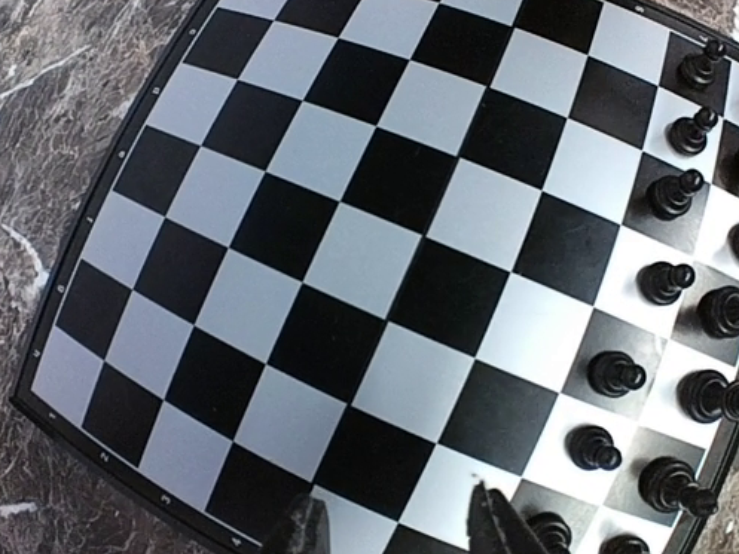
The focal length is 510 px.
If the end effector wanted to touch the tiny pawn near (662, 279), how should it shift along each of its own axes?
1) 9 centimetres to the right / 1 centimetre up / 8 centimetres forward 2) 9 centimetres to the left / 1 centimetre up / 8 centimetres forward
1

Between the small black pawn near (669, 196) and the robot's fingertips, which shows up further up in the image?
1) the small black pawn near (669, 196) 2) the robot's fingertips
1

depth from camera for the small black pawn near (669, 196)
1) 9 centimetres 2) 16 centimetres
2

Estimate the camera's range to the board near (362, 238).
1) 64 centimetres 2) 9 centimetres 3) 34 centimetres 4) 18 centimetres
4

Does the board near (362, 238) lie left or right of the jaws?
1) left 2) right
1

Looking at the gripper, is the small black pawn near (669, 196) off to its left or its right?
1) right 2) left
1

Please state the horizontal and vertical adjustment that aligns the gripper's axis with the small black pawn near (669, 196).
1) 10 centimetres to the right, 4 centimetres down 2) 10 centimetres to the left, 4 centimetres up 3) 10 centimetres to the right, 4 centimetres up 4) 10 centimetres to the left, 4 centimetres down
3

